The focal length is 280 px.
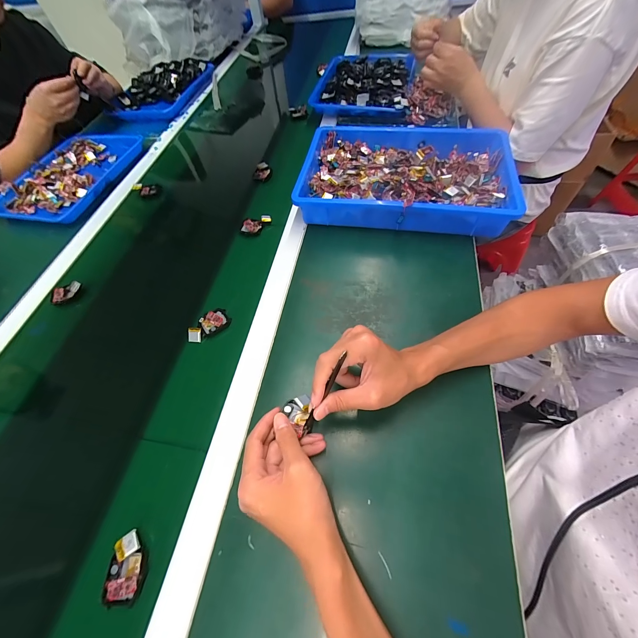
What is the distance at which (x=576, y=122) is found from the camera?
60.3cm

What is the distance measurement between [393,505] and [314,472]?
109 millimetres

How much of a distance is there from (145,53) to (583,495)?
5.096ft

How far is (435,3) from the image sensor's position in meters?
0.876

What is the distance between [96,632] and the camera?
276 mm

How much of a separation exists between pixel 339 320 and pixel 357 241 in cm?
18.1

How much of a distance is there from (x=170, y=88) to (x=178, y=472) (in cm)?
106.3

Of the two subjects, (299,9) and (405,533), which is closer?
(405,533)

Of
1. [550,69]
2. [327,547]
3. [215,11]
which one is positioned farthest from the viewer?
[215,11]

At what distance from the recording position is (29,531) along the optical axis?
58.8 cm

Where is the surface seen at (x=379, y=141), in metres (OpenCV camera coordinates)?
(0.128, -0.373, 0.597)

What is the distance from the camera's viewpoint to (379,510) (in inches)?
12.12

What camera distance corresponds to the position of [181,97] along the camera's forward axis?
83.7 centimetres

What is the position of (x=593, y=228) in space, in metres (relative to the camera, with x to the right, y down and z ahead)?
(0.558, -0.184, 0.580)

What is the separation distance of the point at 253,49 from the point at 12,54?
791mm

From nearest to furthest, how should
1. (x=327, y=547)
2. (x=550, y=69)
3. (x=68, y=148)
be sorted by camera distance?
(x=327, y=547), (x=550, y=69), (x=68, y=148)

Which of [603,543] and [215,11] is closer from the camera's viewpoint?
[603,543]

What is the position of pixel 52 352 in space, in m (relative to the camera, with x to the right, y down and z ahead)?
(-0.471, 0.059, 0.504)

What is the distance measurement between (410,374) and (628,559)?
21.5 centimetres

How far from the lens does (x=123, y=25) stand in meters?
0.931

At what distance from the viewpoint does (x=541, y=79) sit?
1.823 ft

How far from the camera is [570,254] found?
23.70 inches

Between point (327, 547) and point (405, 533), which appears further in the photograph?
point (405, 533)
